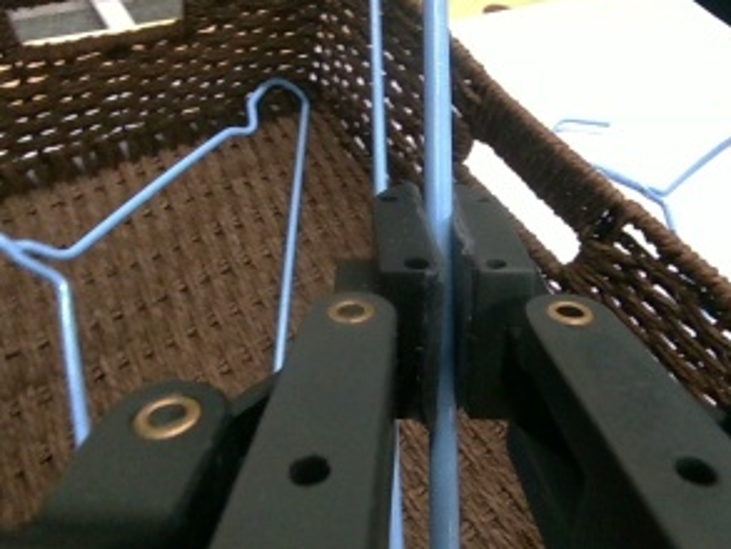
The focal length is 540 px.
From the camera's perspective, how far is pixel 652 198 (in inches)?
15.71

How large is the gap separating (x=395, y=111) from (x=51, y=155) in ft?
0.639

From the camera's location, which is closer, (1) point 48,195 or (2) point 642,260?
(2) point 642,260

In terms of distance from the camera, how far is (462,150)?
28.1cm

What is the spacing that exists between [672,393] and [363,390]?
37 millimetres

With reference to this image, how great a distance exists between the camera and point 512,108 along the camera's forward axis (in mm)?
246

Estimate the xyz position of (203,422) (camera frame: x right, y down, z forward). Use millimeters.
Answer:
(-18, 17, 63)

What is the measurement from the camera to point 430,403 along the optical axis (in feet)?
0.308

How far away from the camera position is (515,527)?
0.783ft

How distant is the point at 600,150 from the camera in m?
0.422

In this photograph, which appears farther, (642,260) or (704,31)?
(704,31)

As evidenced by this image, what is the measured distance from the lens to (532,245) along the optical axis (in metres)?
0.263

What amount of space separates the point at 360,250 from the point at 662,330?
164 millimetres

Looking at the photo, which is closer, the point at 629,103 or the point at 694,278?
the point at 694,278

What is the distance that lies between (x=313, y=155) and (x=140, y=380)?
17.6 centimetres

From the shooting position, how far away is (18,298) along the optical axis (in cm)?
26.4

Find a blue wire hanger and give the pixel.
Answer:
(435, 131)

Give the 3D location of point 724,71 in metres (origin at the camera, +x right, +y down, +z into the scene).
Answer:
(0.373, -0.211, 0.540)
